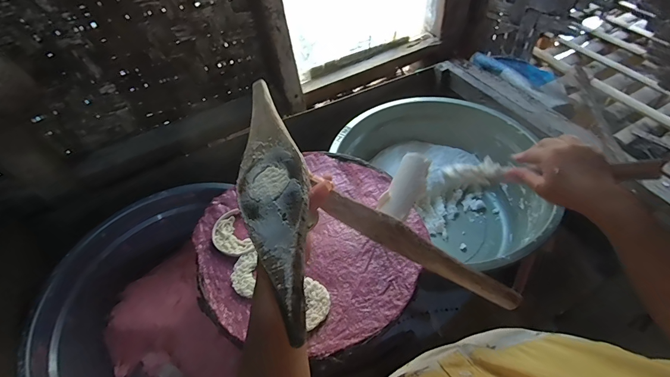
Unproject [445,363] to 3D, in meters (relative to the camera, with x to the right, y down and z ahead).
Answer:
(0.108, 0.172, 0.340)

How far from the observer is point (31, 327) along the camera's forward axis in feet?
1.620

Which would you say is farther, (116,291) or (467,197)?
(467,197)

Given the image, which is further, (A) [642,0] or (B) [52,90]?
(B) [52,90]

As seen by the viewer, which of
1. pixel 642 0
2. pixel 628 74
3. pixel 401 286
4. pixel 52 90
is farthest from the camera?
pixel 628 74

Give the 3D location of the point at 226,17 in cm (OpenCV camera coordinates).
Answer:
(-23.0, -36.2, 73.6)

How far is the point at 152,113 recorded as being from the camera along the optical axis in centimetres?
80.6

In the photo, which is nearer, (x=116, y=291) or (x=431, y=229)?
(x=116, y=291)

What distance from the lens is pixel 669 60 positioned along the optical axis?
1.964 ft

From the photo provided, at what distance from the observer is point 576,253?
67.1 cm

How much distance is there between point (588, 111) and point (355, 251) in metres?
0.652

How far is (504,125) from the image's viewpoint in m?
0.709

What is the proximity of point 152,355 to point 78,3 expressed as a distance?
63.4cm

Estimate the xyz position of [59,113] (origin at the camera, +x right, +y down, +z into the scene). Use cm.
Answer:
(-56.4, -15.4, 71.1)

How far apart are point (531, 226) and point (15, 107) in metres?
0.858

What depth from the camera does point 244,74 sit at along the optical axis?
83.7cm

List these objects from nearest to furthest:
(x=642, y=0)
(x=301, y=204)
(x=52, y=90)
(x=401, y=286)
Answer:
(x=301, y=204)
(x=401, y=286)
(x=642, y=0)
(x=52, y=90)

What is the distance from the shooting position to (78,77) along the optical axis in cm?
69.3

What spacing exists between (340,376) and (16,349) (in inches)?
18.55

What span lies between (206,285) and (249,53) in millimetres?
541

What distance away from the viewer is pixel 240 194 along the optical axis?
12.22 inches

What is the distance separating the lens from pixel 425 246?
1.133ft

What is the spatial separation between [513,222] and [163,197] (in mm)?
692
